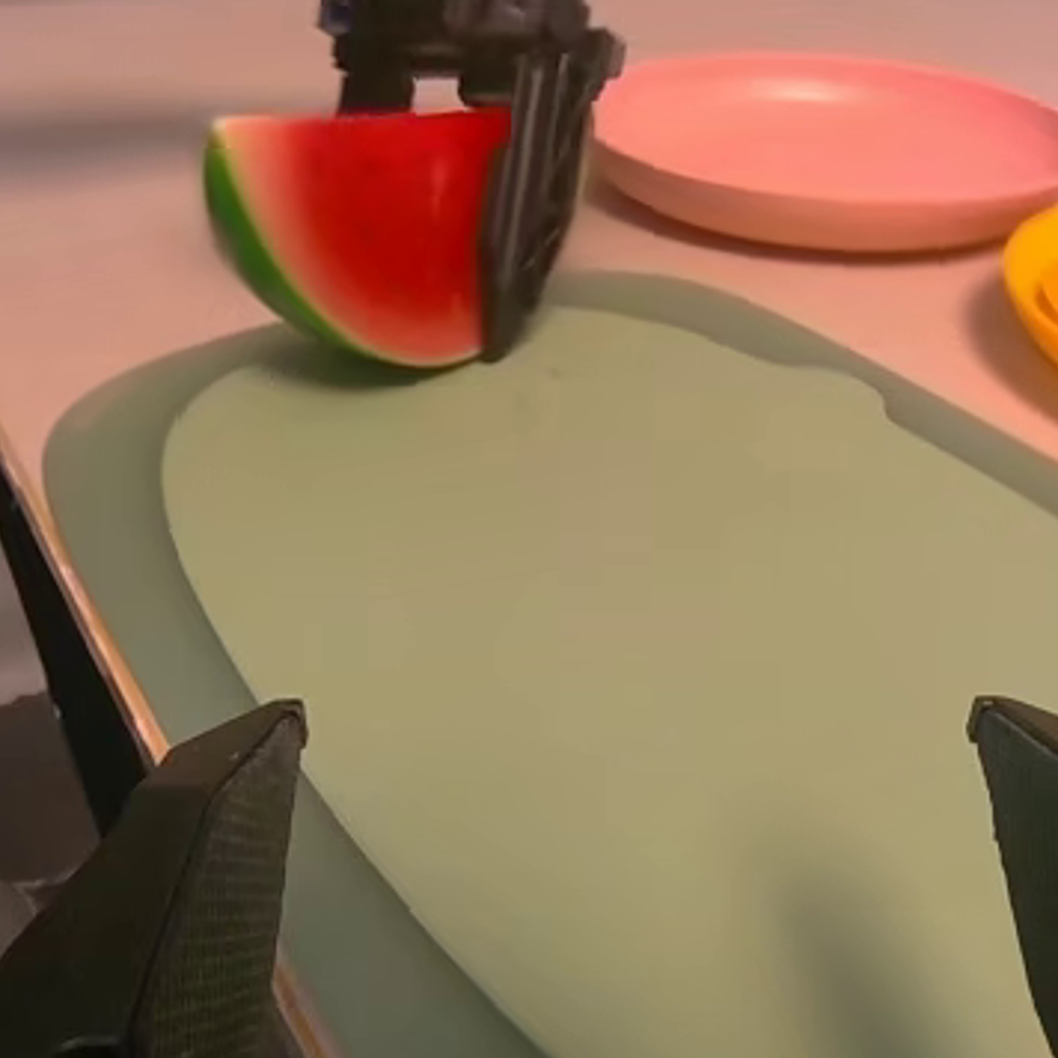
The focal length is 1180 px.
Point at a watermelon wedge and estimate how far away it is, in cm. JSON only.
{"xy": [343, 218], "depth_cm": 28.8}
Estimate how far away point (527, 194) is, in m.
0.30
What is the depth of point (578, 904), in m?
0.18
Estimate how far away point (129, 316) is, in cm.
33.4
